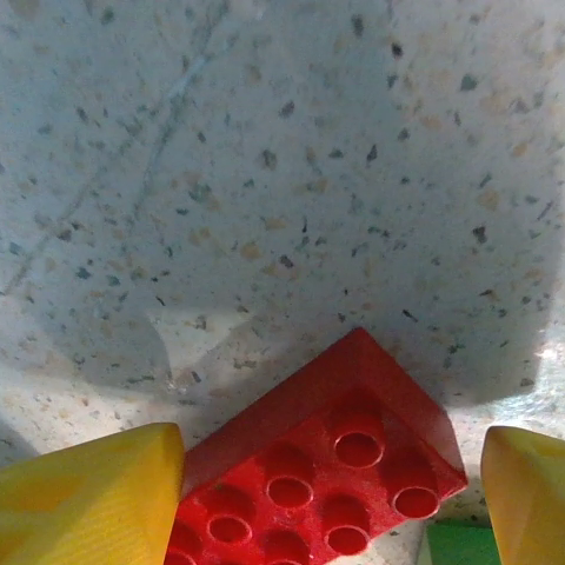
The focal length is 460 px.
Question: Which way should the wrist shift in the image, left or right, to go from hovering above the red lego @ <325, 471> to hovering above the green lego @ <460, 544>?
Answer: right

Question: Using column numbers that increase to the right, is the column of the green lego @ <460, 544> the bigger number compared with the red lego @ <325, 471>?
Answer: yes

